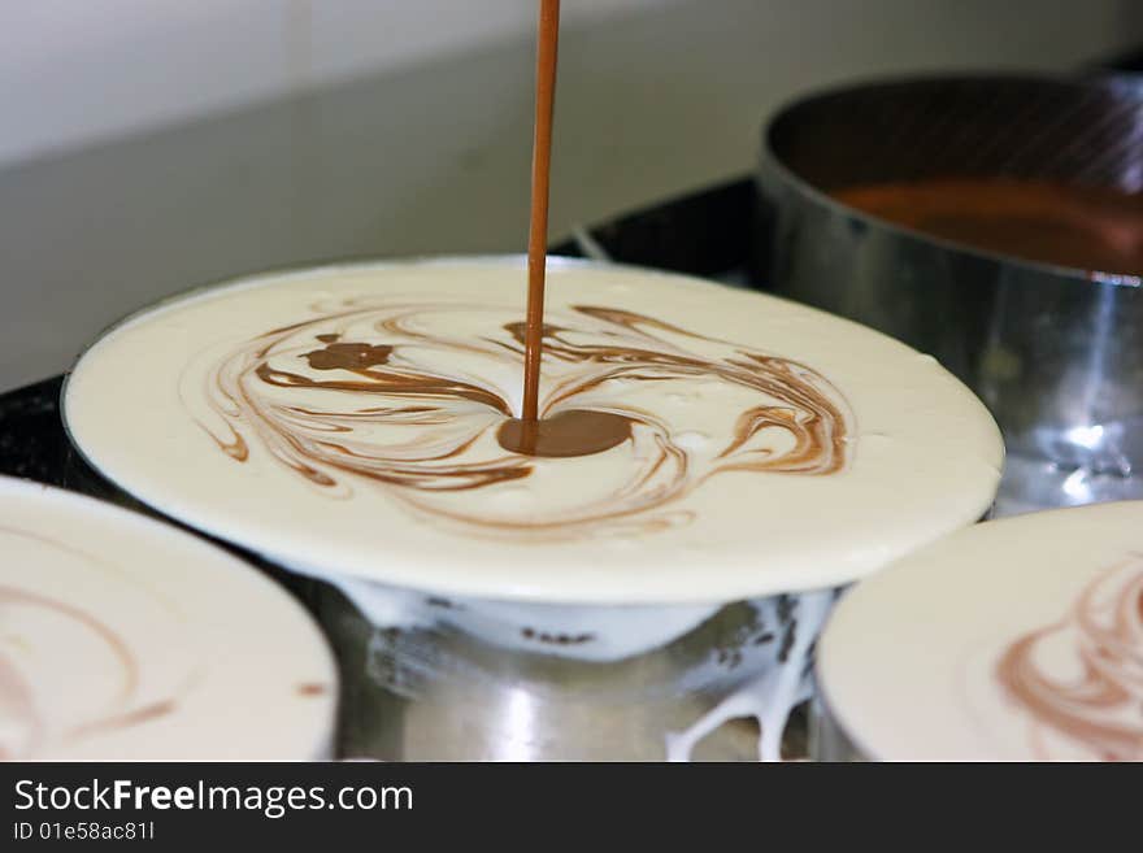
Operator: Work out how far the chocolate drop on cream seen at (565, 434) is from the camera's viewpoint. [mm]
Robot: 619mm
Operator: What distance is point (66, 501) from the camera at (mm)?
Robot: 580mm
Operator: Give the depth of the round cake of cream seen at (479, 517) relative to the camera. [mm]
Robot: 574mm
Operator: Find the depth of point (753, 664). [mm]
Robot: 565mm
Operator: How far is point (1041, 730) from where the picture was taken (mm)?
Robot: 530mm
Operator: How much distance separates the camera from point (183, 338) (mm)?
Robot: 659mm
